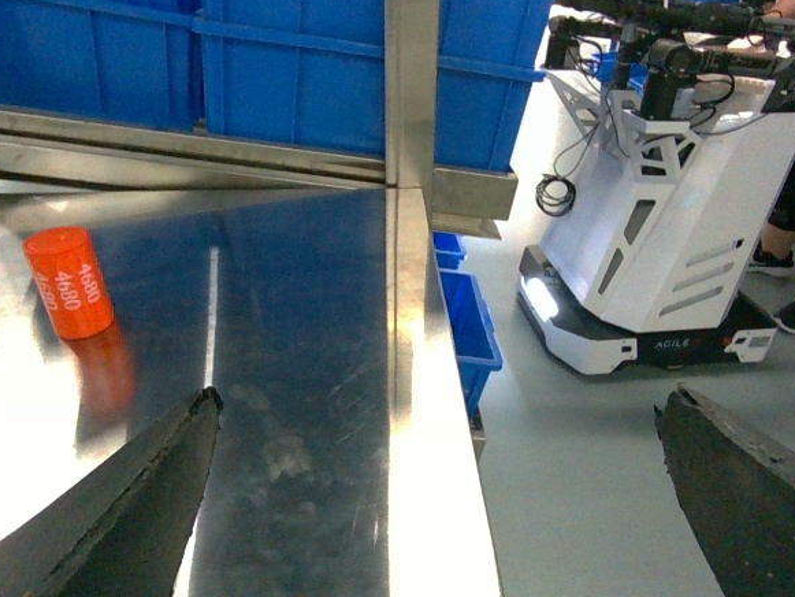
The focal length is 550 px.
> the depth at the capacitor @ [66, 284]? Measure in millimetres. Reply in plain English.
The range from the camera to the capacitor @ [66, 284] is 427 mm.
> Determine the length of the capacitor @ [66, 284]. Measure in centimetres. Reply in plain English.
The real-world length of the capacitor @ [66, 284] comes to approximately 9.2 cm.
